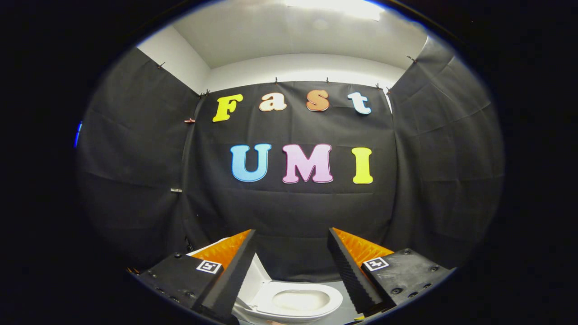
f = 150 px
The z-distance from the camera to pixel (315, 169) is 105.8 cm.
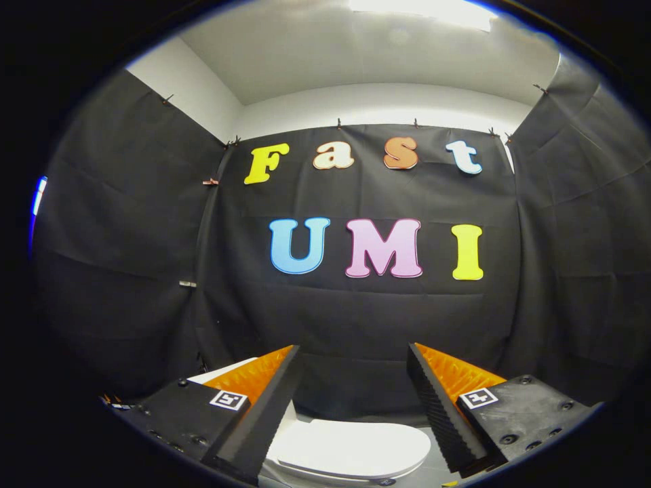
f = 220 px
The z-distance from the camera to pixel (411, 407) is 75.5 cm.
